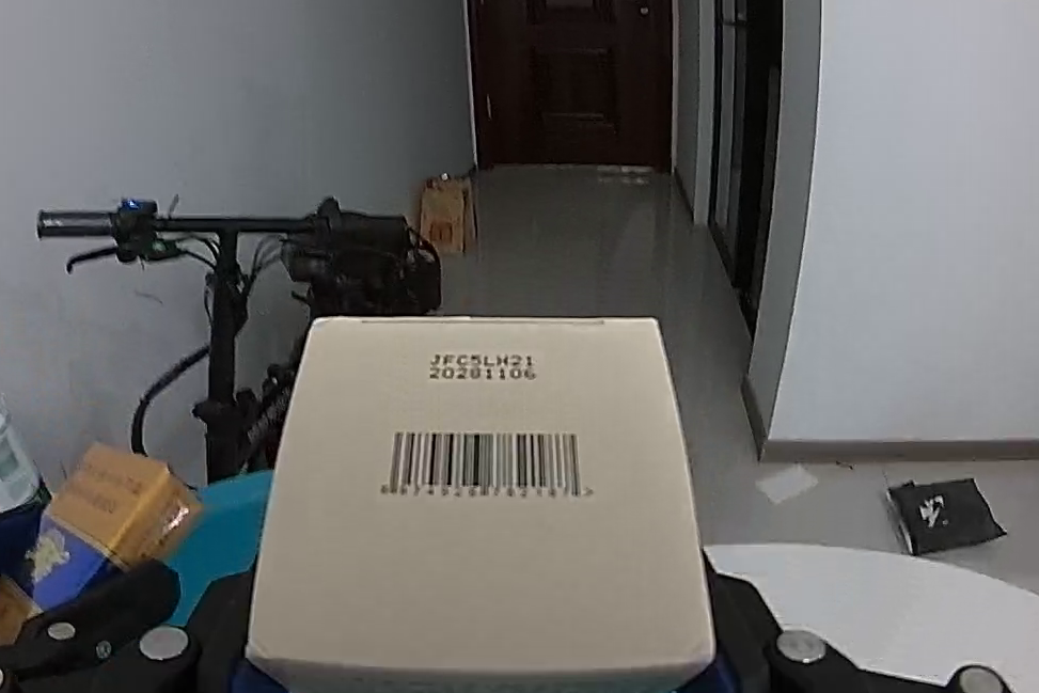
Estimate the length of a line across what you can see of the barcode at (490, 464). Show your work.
True span ~ 2.6 cm
Edge pixels: (391, 463), (580, 465)
Span in the image = sqrt((580 - 391)**2 + (465 - 463)**2) = 189 px
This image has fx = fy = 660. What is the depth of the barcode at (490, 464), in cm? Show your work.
Depth = focal length * true span / span in the image = 660 * 2.6 / 189 = 9.1 cm
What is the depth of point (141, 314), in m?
1.12
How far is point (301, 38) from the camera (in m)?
1.68
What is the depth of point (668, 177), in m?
3.76
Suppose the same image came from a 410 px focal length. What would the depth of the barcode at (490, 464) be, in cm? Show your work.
Depth = focal length * true span / span in the image = 410 * 2.6 / 189 = 5.6 cm
